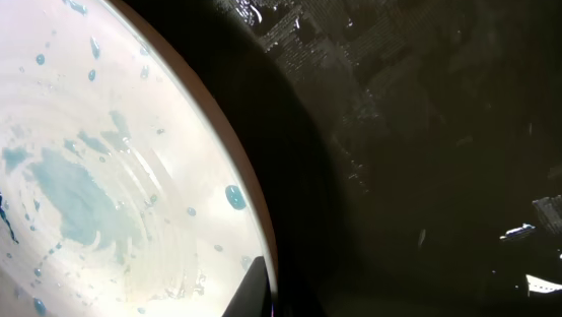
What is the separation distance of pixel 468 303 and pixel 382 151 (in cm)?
4.4

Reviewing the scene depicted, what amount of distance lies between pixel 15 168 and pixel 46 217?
0.84 inches

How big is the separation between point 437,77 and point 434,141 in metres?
0.013

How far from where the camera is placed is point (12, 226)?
134 millimetres

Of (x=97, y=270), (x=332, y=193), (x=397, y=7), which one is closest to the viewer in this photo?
(x=397, y=7)

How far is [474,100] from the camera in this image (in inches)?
2.49

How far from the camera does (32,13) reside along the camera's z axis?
85mm

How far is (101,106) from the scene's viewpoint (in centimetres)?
9.0

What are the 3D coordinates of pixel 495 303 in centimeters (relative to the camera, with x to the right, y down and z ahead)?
(5.1, 3.4, 7.9)

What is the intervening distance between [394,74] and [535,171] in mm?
33

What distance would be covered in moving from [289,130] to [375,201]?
2.6 cm

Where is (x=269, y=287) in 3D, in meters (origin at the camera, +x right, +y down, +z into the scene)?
(-0.003, 0.030, 0.077)

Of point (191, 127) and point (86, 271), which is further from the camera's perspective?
point (86, 271)

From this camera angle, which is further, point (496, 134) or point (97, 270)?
point (97, 270)

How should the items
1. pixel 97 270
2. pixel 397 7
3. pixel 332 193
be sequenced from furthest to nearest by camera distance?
pixel 97 270 → pixel 332 193 → pixel 397 7

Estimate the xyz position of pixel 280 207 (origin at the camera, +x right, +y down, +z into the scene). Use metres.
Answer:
(0.000, 0.013, 0.088)

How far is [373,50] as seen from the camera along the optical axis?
66 mm

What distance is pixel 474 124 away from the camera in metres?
0.065

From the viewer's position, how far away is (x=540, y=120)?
0.061 metres

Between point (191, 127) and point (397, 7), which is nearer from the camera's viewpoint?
point (397, 7)

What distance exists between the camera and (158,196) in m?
0.098

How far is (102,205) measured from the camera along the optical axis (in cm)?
10.8
